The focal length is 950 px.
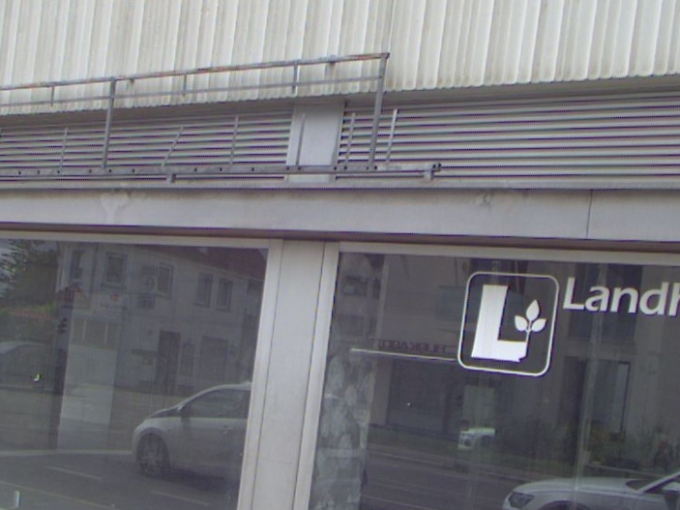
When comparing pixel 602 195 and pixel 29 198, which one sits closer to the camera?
pixel 602 195

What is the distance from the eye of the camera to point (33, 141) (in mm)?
7049

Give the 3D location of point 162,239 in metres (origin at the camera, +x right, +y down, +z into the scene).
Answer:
(-1.17, -0.09, 6.27)

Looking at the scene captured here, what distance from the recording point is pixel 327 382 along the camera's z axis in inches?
218

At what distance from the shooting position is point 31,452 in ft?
41.1

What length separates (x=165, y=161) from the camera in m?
6.37

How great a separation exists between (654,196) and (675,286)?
1.46 ft

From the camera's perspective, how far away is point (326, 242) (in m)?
5.67

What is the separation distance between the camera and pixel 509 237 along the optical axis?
474 cm

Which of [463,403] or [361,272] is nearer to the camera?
[361,272]

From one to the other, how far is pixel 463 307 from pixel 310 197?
41.6 feet

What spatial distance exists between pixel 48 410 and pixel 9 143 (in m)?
6.56

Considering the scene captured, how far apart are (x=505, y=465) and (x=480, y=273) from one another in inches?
511

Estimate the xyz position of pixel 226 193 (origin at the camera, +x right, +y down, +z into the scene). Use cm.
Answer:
(-67, -34, 568)

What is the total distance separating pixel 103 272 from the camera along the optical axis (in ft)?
42.6

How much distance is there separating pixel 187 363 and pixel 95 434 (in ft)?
17.4

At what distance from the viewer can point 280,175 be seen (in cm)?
563

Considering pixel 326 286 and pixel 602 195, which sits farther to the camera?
pixel 326 286

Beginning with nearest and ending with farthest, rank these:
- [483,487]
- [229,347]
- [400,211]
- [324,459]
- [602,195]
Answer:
1. [602,195]
2. [400,211]
3. [324,459]
4. [229,347]
5. [483,487]

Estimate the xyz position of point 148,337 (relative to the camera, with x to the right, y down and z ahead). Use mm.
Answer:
(-2582, 1053, 12701)

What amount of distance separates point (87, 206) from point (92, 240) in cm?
45

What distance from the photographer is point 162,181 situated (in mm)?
6290

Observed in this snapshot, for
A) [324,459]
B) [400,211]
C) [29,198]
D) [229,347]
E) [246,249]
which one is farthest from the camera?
[229,347]
